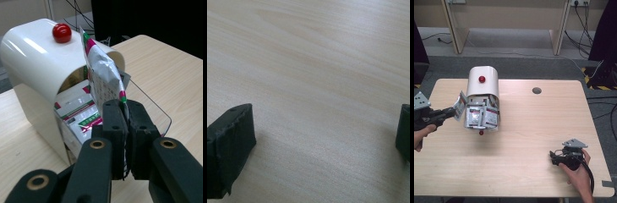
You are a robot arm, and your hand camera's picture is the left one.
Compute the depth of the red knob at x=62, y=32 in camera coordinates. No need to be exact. Looks like 24cm.
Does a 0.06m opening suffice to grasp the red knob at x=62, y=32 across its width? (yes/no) Yes
